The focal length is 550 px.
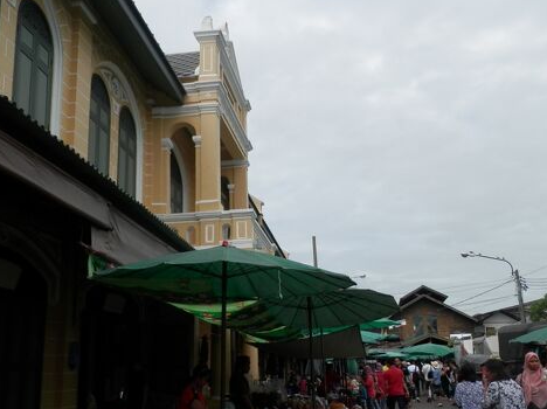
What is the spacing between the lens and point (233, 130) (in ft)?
50.8

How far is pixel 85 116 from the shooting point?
31.8ft

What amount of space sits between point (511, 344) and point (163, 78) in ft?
52.4

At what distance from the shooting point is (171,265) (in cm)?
454

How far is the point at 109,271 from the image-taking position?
4797 mm

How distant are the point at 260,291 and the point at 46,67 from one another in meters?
6.06

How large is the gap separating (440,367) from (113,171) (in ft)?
73.8

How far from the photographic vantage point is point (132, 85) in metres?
12.5

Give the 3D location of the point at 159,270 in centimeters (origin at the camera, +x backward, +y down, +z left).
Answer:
(-469, 57, 98)

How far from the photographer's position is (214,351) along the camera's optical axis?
14.7 meters

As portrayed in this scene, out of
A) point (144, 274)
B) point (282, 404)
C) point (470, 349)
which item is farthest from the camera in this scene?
point (470, 349)

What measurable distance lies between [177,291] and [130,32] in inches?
293

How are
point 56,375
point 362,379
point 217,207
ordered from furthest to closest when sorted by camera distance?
point 362,379
point 217,207
point 56,375

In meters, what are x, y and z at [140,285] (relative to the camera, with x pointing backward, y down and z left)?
(-5.40, 0.81, 1.32)

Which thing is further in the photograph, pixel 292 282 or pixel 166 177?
pixel 166 177

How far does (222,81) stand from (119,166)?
172 inches

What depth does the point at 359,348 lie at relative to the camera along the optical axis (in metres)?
12.8

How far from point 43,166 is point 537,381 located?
7.17 metres

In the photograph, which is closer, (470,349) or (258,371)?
(258,371)

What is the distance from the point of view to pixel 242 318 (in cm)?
846

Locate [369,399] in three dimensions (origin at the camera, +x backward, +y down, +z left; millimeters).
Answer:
(-16953, 6145, -3041)

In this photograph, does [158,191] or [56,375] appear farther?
[158,191]

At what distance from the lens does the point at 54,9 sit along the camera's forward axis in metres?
9.39
